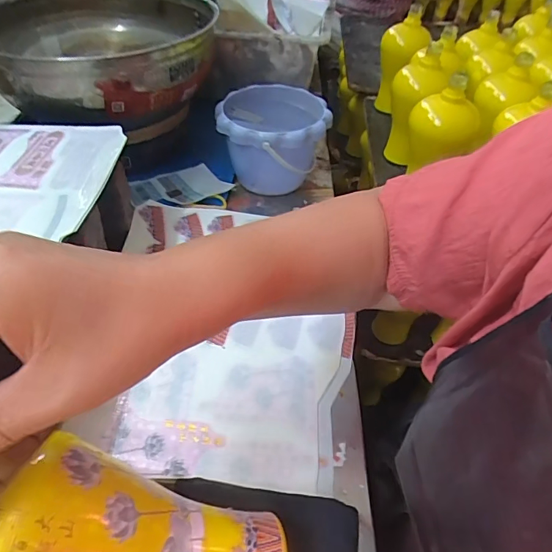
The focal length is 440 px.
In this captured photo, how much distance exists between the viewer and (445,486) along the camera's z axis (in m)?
0.25

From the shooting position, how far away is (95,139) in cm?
48.3

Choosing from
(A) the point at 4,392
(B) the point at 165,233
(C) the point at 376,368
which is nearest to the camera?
(A) the point at 4,392

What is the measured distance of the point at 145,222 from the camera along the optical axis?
1.858 feet

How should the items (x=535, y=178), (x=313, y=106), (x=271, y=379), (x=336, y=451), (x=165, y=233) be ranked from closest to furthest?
(x=535, y=178) → (x=336, y=451) → (x=271, y=379) → (x=165, y=233) → (x=313, y=106)

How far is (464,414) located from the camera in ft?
0.81

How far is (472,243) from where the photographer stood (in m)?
0.27

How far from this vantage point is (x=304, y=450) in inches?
15.38

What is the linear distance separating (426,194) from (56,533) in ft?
0.92

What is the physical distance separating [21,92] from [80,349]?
48.6 centimetres

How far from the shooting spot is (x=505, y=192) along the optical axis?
0.805ft

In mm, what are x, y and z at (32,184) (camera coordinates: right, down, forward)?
(-240, -90, 425)

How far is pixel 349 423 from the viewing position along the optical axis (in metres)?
0.41

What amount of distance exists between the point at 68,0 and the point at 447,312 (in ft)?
2.49

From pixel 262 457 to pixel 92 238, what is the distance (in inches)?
10.23

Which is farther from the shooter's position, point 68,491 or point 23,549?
point 68,491

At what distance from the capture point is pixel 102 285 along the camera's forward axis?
0.563ft

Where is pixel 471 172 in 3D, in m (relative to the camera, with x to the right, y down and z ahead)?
(0.119, -0.063, 0.271)

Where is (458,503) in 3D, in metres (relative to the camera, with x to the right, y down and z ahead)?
(0.096, 0.120, 0.235)

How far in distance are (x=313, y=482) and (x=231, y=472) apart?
70mm

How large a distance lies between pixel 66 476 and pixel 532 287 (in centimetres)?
25.7

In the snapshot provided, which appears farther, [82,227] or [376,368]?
[376,368]

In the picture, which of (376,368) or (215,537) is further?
(376,368)
